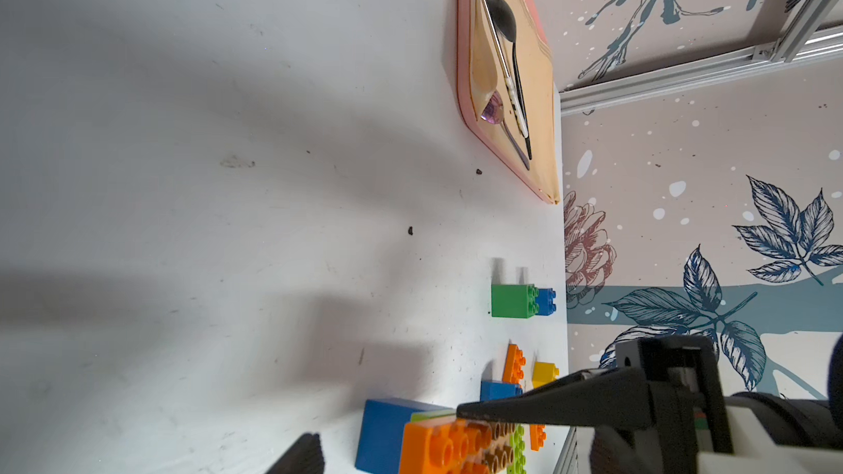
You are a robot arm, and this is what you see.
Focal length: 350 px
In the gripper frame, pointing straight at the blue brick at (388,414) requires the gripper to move down.
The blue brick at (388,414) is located 10.0 centimeters from the end effector's fingertips.
